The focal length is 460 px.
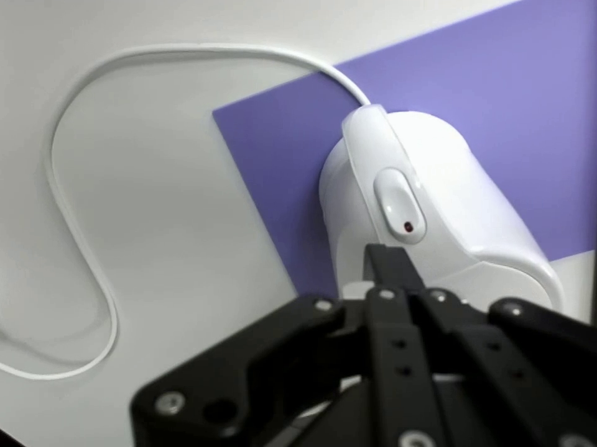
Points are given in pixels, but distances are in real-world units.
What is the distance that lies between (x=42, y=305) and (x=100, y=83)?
0.835ft

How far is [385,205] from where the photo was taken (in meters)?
0.22

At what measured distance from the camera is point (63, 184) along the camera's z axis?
0.40 m

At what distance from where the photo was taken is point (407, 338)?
0.10 metres

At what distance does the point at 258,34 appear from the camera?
0.33 meters

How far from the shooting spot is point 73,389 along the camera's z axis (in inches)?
21.70

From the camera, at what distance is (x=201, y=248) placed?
43.7 centimetres

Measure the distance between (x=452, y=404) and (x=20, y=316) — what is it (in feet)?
1.68

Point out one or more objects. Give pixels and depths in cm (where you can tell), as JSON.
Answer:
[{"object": "kettle", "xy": [458, 167], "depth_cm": 28.1}, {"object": "handle", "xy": [367, 139], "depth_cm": 24.5}, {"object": "oval button", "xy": [396, 197], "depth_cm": 21.7}, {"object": "white cable", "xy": [51, 156]}]

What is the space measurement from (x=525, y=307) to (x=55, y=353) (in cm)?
53.1

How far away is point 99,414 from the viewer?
0.58m

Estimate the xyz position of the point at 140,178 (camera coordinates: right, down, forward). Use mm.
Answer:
(-135, -39, 394)

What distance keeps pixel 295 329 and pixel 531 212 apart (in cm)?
38.5

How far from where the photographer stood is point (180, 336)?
505 millimetres

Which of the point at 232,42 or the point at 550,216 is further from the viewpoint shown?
the point at 550,216

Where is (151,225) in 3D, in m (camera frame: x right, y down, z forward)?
(-0.135, 0.001, 0.421)

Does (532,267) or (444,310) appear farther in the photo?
(532,267)

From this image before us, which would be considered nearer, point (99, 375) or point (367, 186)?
point (367, 186)
